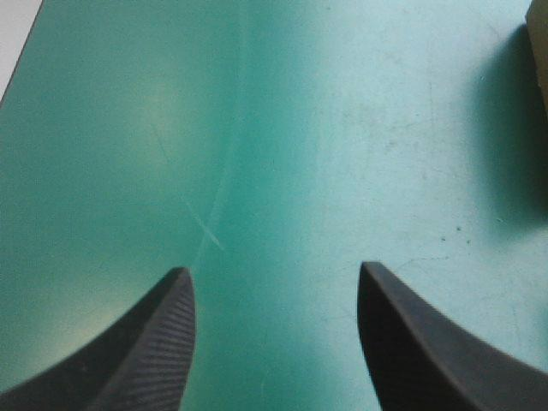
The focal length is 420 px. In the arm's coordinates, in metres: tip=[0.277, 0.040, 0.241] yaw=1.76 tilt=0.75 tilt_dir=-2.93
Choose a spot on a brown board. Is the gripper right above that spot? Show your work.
Brown board: at (539, 52)
Going straight down, the gripper lands at: (280, 331)
Error right in the image ≈ 0.208 m
Error up in the image ≈ 0.200 m
Image right, in the arm's axes = (cos(yaw), sin(yaw)) = (cos(1.76), sin(1.76)) = (-0.188, 0.982)
Image up, in the arm's axes = (-sin(yaw), cos(yaw)) = (-0.982, -0.188)
Move = error right × image right + error up × image up = 0.208 × (-0.188, 0.982) + 0.200 × (-0.982, -0.188) = (-0.236, 0.167) m
Goal = tip + move = (0.277, 0.040) + (-0.236, 0.167) = (0.041, 0.207) m
Length of the move = √((-0.236)² + 0.167²) = 0.289 m
Lined up (within 0.02 m)? 0.289 ≥ 0.02, so no
